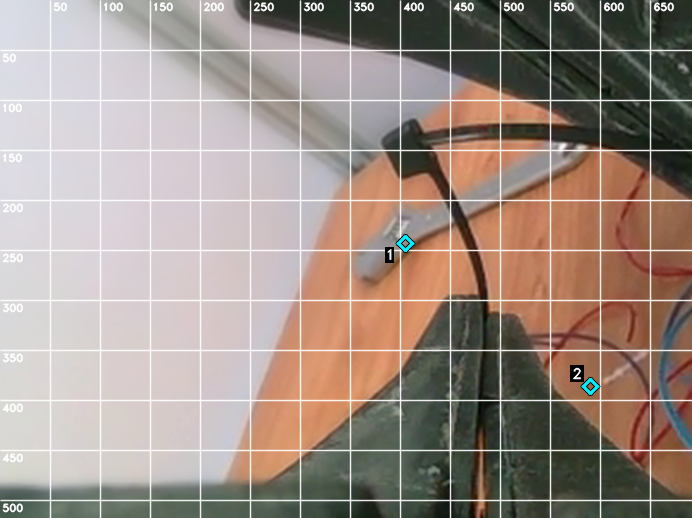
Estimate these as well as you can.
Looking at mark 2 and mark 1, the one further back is mark 1.
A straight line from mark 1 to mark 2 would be 27.8 cm long.
